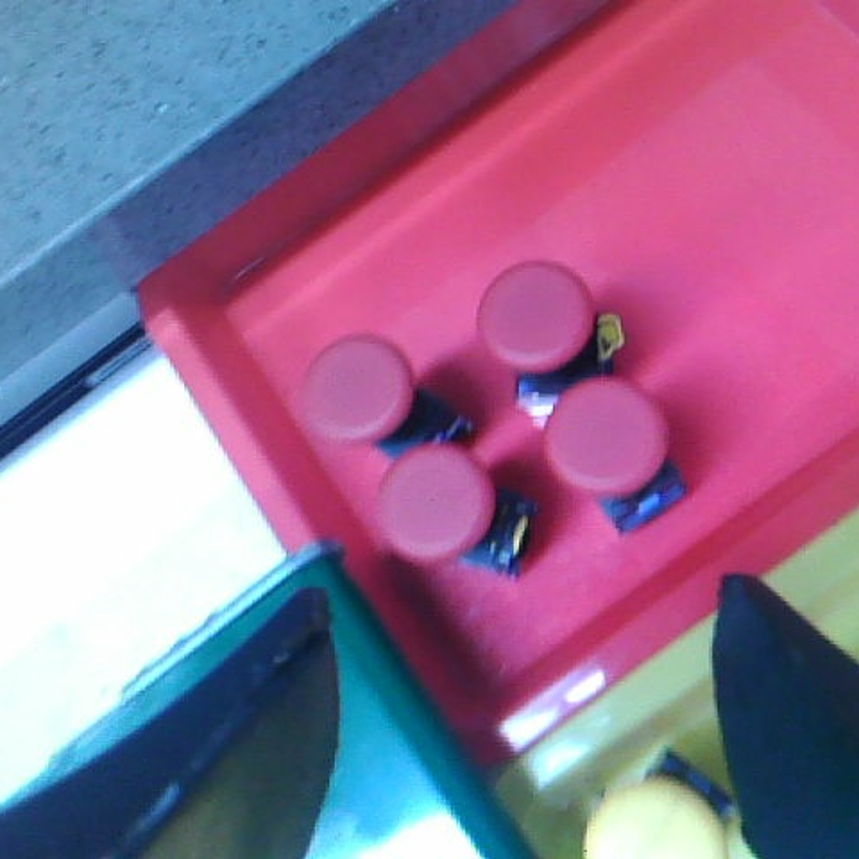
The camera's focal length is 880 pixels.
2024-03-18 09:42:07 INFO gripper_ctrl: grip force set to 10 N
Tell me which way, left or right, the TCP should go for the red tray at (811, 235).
Right
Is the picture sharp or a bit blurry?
It is a bit blurry and grainy, with some overexposed bright areas.
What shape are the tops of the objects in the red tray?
Round, like flat discs
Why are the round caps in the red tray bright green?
They aren't green; the round caps in the red tray are a pinkish red.
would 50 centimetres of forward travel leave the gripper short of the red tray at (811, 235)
No
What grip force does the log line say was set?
The log line says the grip force was set to 10 N.
